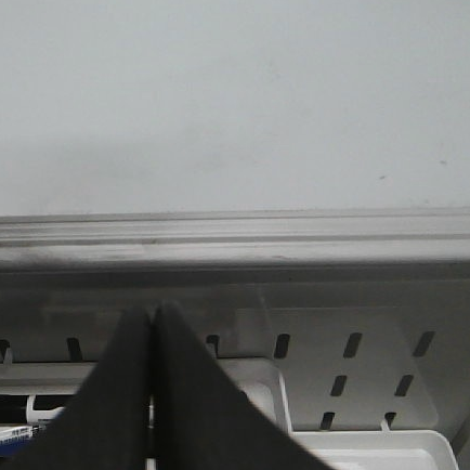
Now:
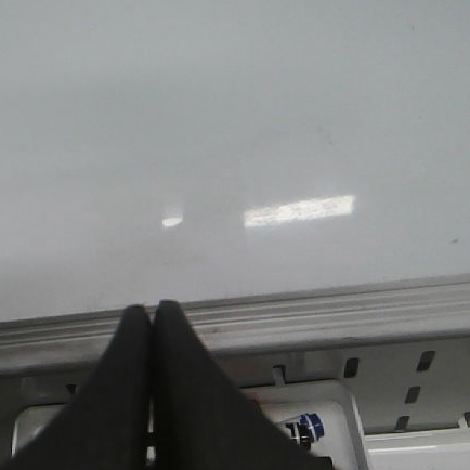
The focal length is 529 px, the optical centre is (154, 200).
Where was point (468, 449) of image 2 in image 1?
[389, 455]
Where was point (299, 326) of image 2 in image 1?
[234, 243]
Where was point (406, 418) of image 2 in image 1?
[331, 415]
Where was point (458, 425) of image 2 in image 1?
[380, 427]
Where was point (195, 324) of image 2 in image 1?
[136, 235]
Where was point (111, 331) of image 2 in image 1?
[52, 235]
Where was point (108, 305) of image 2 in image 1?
[53, 210]
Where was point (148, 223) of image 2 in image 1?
[102, 137]
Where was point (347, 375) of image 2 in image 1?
[277, 355]
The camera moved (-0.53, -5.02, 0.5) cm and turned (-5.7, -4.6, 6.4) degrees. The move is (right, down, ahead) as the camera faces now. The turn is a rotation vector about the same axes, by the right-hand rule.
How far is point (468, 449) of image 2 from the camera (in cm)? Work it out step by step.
Same point in image 1: (389, 455)
Lens distortion: small
With the camera's turn undone = (389, 455) rotated by (5.7, 4.6, -6.4) degrees = (456, 372)
Shift in y = 372 − 449 = -77 px
Pixels from centre = 372 − 200 = 172 px
Depth = (focal length × move down − pixels from centre × move ahead) ÷ shift = (529 × (-5.02) − 172 × 0.5) ÷ (-77) = (-2655.58 − 86) ÷ (-77) = -2741.58 ÷ (-77) = 35.6 cm
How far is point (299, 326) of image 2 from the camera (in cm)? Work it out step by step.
Same point in image 1: (234, 243)
Lens distortion: small
With the camera's turn undone = (234, 243) rotated by (5.7, 4.6, -6.4) degrees = (279, 179)
Shift in y = 179 − 326 = -147 px
Pixels from centre = 179 − 200 = -21 px
Depth = (focal length × move down − pixels from centre × move ahead) ÷ shift = (529 × (-5.02) − (-21) × 0.5) ÷ (-147) = (-2655.58 − (-10.5)) ÷ (-147) = -2645.08 ÷ (-147) = 18.0 cm
